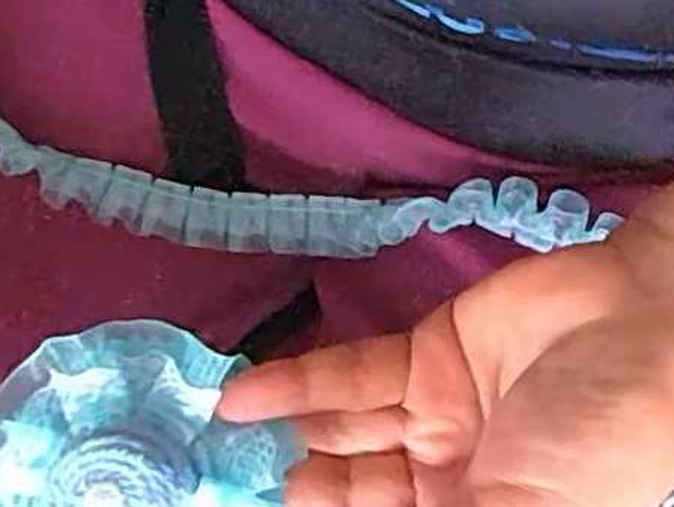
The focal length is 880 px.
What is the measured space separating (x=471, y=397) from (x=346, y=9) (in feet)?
0.53

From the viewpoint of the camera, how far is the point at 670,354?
7.44 inches

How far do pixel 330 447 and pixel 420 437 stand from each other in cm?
2.4

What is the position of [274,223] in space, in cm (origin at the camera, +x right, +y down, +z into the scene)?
(-2.6, -1.3, 38.9)

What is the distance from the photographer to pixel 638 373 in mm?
187

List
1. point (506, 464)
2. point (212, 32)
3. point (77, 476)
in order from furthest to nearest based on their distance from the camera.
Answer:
1. point (212, 32)
2. point (77, 476)
3. point (506, 464)

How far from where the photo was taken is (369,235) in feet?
1.17

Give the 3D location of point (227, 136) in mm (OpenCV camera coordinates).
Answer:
(-47, -52, 396)

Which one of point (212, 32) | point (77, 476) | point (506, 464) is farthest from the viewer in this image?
point (212, 32)

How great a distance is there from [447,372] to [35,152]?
0.775ft

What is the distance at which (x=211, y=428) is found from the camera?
0.22 m

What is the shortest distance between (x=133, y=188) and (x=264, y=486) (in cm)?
21.1

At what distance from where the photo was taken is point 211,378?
21.9 centimetres

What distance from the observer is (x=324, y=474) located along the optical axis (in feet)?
0.76

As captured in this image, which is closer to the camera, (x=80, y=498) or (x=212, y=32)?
(x=80, y=498)

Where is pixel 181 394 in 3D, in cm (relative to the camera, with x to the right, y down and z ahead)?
(-3.7, 3.4, 21.9)

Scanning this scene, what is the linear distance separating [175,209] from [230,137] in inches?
1.58

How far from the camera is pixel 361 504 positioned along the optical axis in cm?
23.1

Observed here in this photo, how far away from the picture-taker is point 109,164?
40.1 cm

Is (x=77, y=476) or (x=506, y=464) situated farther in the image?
(x=77, y=476)

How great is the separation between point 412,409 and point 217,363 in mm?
53

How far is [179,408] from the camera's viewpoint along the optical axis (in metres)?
0.22

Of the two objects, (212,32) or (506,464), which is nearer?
(506,464)
